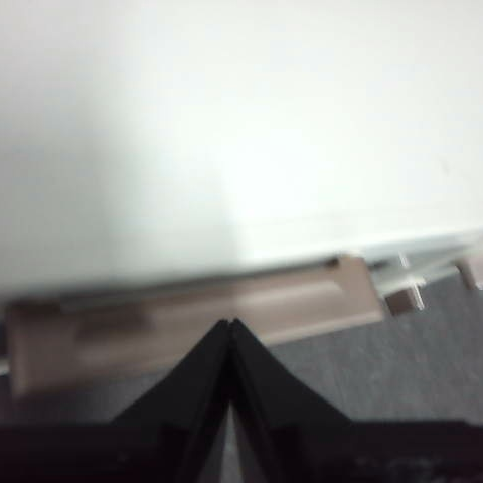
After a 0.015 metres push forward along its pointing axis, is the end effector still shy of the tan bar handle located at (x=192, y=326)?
yes

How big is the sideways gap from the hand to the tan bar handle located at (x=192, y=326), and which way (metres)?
left: 0.014 metres

